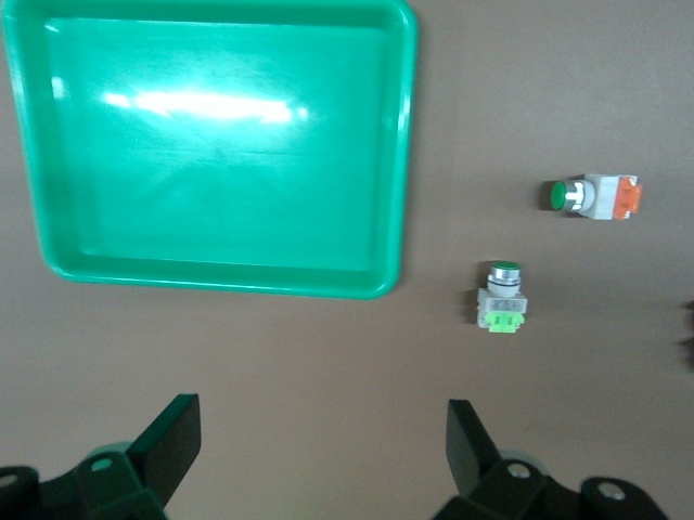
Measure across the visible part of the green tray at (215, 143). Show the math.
Physical size ≈ 33.5 cm
Edges: (25, 148), (408, 148)
Size in pixels = 408 − 25 = 383 px
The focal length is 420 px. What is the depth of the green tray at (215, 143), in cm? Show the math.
Distance = focal length × physical size ÷ size in pixels = 420 × 33.5 ÷ 383 = 36.7 cm
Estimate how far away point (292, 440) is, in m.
0.47
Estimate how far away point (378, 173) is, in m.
0.38
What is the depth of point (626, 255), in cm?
39.3
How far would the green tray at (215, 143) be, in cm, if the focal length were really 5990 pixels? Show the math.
Distance = focal length × physical size ÷ size in pixels = 5990 × 33.5 ÷ 383 = 523.9 cm
